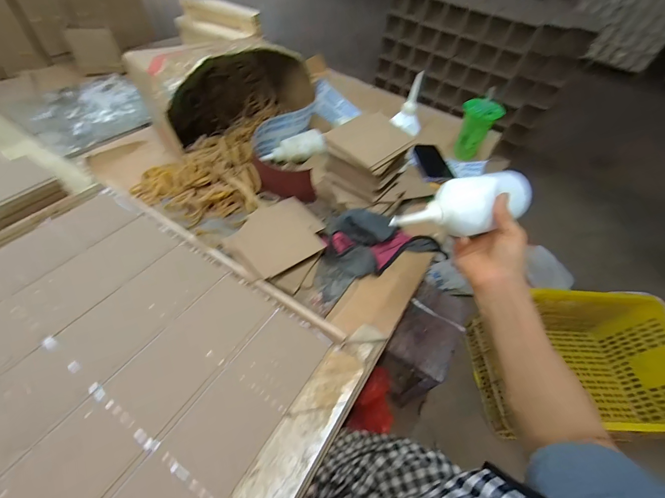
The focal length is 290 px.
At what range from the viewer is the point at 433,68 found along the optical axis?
161.7 centimetres

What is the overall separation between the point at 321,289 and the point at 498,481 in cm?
31.6

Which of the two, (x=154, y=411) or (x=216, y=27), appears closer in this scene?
(x=154, y=411)

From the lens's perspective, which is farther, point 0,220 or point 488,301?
point 0,220

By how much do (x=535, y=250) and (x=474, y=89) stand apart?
0.944 m

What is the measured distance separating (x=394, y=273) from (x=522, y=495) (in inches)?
13.37

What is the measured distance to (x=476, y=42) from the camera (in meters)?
1.473

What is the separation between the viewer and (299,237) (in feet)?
1.617

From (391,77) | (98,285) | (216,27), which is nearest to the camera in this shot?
(98,285)

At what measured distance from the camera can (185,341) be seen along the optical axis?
413 mm

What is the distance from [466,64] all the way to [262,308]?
1783 mm

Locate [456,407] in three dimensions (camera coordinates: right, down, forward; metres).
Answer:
(0.409, 0.522, 0.963)

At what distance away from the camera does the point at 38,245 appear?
0.492 meters

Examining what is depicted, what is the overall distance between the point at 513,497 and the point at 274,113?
78.1cm

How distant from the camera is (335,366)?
40.5 cm

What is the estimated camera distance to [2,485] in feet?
0.981

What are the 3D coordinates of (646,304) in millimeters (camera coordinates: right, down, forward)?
(1053, 187, 981)

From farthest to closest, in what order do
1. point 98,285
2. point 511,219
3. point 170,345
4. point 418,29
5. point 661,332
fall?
point 418,29 > point 661,332 > point 98,285 > point 170,345 > point 511,219

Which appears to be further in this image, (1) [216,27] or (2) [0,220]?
(1) [216,27]

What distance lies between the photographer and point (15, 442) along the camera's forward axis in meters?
0.328

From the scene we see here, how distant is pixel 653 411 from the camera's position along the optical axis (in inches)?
39.95

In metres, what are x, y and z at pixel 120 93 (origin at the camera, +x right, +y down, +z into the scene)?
(-0.590, -0.434, 0.815)

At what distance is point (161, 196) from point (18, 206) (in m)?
0.220
